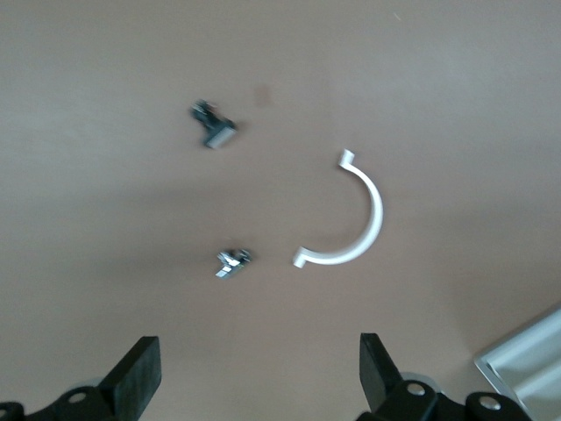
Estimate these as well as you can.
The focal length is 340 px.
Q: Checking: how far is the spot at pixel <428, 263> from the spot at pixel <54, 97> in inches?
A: approx. 24.8 in
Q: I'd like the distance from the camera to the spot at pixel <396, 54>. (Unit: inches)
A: approx. 18.8 in
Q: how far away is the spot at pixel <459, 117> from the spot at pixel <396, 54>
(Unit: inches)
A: approx. 5.1 in
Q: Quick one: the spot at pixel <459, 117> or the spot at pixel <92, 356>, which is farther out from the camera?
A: the spot at pixel <92, 356>
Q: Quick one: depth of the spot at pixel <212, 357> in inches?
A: approx. 23.6 in
